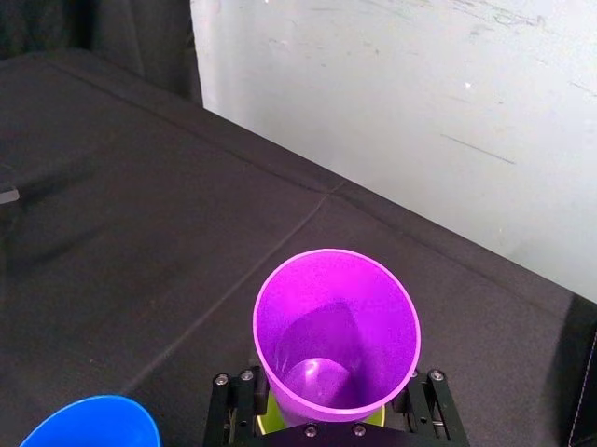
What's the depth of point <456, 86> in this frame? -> Maybe 552 millimetres.
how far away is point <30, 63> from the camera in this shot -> Maybe 600 millimetres.
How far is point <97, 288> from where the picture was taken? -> Depth: 314 millimetres.
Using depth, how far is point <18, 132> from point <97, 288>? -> 297 millimetres or so.
